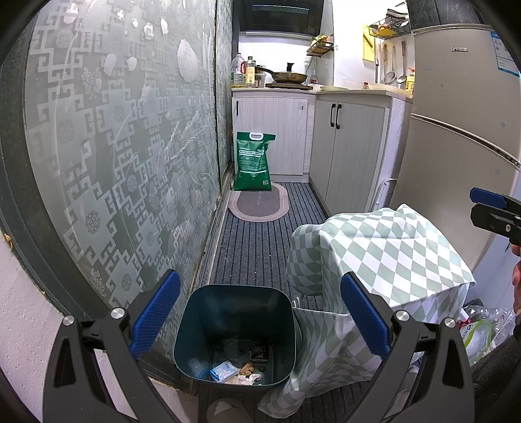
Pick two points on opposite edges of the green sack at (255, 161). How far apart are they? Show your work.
Actual size ≈ 21.3 cm
Opposite edges: (236, 161), (267, 162)
Size in the image = √((267 − 236)² + (162 − 161)²) = 31 px
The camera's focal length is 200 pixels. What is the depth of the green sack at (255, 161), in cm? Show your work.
Depth = focal length × actual size / size in the image = 200 × 21.3 / 31 = 137.4 cm
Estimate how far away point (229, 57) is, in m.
1.24
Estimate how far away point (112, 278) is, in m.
0.22
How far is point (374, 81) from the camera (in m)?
1.06
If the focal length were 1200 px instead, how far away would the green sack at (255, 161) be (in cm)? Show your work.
Depth = focal length × actual size / size in the image = 1200 × 21.3 / 31 = 824.5 cm
